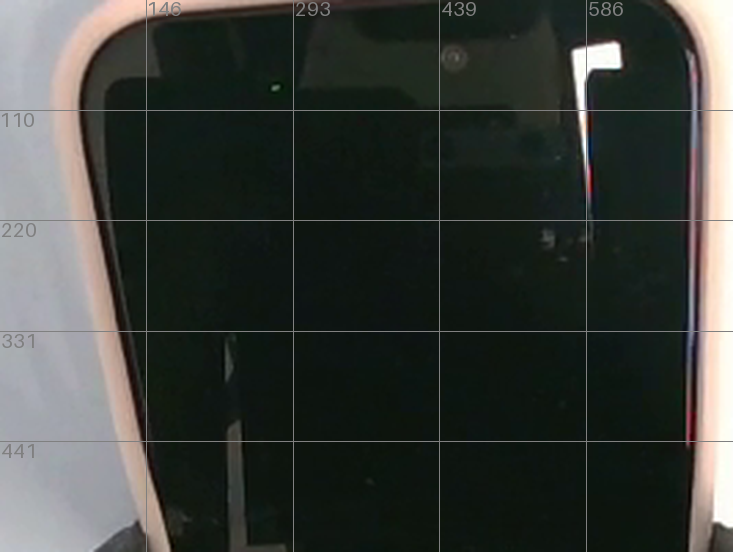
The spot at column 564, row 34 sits 11.7cm from the camera.
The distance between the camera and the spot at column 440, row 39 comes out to 11.8cm.
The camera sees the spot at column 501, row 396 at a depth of 12.9cm.
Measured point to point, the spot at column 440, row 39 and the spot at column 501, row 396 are 4.2cm apart.
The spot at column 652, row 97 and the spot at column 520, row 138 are 1.5cm apart.
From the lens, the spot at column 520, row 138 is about 12.0cm away.
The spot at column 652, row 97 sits 11.9cm from the camera.
